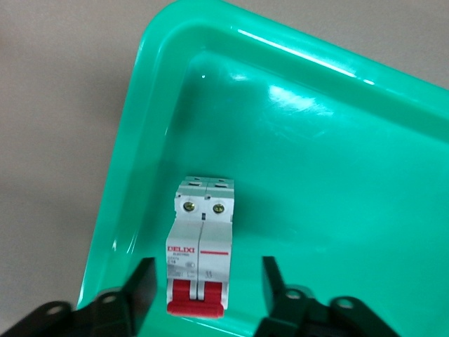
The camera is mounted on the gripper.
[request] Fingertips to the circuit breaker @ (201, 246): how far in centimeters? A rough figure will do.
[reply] 3 cm.
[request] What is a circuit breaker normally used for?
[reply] It cuts off the electricity when a circuit is overloaded or has a fault.
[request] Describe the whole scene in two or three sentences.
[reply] A shiny green plastic tray sits on a plain greyish-beige surface. Inside it is a white DELIXI circuit breaker with a red switch lever. Two black gripper fingers reach in from the bottom edge of the photo.
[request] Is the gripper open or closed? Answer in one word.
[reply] Open
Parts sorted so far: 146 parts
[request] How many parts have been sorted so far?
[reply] 146 parts
